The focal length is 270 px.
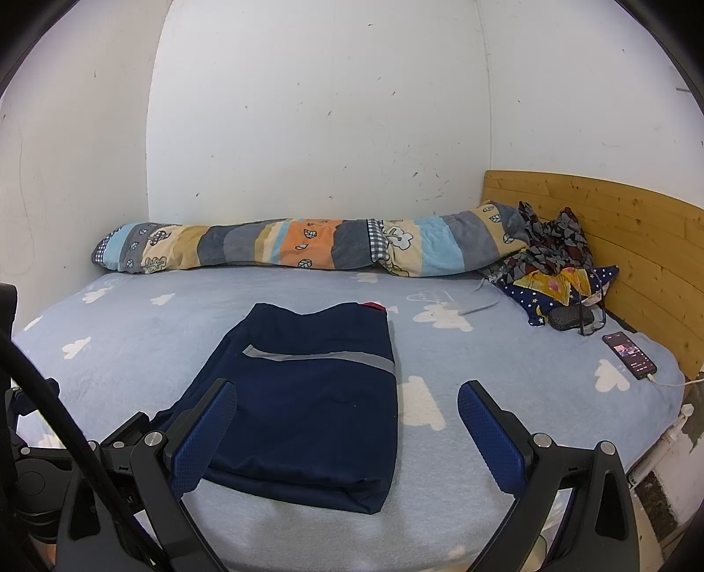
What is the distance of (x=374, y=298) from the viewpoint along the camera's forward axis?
2.223ft

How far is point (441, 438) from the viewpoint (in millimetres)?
288

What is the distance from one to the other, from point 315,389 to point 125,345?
447mm

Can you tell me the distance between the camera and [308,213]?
4.379ft

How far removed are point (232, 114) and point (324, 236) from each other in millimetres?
952

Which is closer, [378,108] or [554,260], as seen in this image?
[554,260]

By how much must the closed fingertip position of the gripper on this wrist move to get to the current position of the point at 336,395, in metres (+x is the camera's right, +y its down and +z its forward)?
(-0.012, 0.069, 0.172)

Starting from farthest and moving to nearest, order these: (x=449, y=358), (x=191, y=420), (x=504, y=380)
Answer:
(x=449, y=358) > (x=504, y=380) > (x=191, y=420)

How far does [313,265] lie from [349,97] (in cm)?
95.6

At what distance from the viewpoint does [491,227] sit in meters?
0.754

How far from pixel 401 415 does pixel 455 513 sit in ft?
0.492

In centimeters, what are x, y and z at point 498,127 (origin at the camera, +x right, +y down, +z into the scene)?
(84.5, -97.5, 108.5)

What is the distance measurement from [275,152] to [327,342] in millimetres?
1186

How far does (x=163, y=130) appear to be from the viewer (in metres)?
1.045

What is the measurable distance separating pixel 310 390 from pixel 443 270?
0.632m

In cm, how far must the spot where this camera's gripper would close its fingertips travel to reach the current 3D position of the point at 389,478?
16.9

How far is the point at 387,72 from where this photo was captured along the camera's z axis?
1.014m

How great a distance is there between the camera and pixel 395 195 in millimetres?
1315

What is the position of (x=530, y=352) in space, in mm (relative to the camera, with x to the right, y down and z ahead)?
(367, 95, 442)

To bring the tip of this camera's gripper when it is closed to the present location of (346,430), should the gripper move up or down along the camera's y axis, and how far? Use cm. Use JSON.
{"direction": "down", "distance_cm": 9.5}

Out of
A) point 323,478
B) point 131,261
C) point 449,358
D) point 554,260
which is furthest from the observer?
point 131,261

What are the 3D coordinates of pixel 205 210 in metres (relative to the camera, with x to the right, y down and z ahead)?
(-0.774, -0.518, 1.286)

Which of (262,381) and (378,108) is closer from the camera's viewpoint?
(262,381)

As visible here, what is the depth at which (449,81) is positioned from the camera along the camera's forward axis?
1.023 meters

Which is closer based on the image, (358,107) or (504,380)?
(504,380)

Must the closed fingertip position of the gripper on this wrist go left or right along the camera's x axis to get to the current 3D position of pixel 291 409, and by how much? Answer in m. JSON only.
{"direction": "left", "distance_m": 0.063}

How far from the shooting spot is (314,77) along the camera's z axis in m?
1.017
